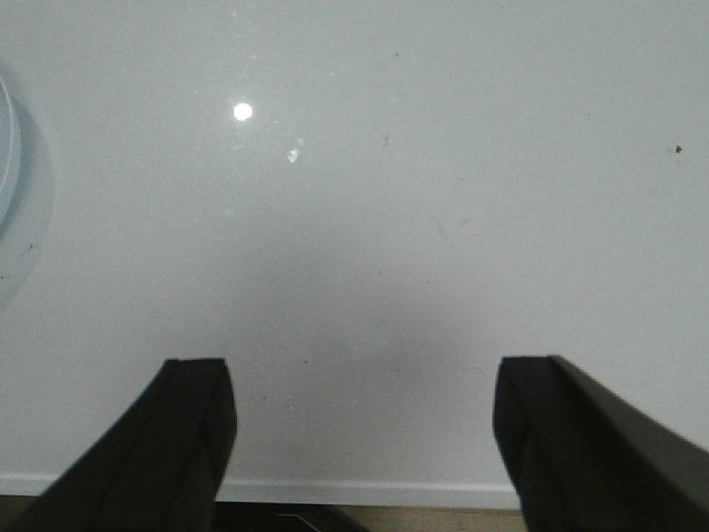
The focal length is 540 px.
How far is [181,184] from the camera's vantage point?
30.2 centimetres

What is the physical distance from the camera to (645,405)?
0.838 feet

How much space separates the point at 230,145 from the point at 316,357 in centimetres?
12.8

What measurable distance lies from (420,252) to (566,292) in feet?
0.244

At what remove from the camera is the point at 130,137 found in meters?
0.312

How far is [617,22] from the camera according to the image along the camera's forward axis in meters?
0.313

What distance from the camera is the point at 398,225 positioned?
0.943 ft

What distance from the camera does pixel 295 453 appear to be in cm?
26.0

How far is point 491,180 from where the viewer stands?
0.955 feet

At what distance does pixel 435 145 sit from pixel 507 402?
8.50 inches

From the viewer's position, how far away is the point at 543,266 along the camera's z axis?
0.277m

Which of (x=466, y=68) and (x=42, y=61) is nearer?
(x=466, y=68)

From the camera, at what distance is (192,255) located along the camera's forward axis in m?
0.290

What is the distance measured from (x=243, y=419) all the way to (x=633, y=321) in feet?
0.638

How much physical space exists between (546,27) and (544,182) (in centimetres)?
9.6

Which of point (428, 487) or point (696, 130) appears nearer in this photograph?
point (428, 487)

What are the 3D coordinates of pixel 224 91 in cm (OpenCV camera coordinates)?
(-7.3, -9.4, 31.7)

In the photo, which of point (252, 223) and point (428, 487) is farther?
point (252, 223)

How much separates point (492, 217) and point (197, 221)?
0.157m

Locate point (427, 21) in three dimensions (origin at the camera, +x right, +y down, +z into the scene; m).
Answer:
(0.045, -0.135, 0.321)

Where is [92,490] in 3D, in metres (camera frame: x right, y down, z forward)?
(-0.035, 0.032, 0.075)

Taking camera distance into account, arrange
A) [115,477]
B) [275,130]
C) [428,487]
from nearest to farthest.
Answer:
[115,477] < [428,487] < [275,130]

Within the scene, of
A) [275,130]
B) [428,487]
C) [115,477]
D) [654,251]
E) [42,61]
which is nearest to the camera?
[115,477]
